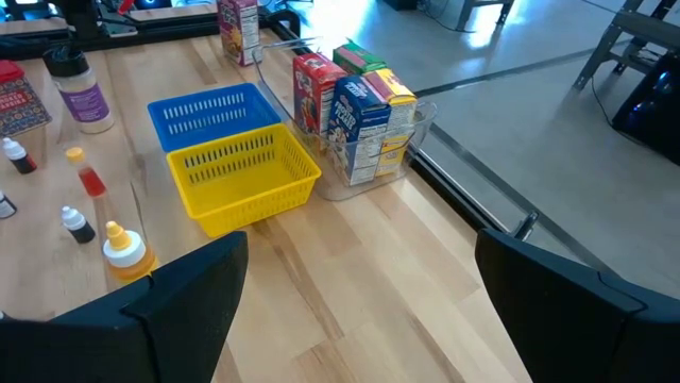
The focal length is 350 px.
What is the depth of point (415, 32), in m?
3.134
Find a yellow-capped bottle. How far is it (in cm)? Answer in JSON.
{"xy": [131, 256], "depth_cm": 27.1}
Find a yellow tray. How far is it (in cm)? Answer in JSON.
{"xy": [247, 175], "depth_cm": 46.8}
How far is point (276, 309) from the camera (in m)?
0.347
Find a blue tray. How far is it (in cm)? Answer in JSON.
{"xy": [199, 117], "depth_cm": 51.0}
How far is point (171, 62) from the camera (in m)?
0.664
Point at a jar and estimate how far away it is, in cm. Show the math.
Position in the image: (74, 79)
Opposite edges: (63, 97), (96, 80)
Size in the image = sqrt((96 - 63)^2 + (97 - 80)^2) = 37 px
True size: about 4.7 cm
Depth = focal length * true size / size in the image = 350 * 4.7 / 37 = 44.5 cm
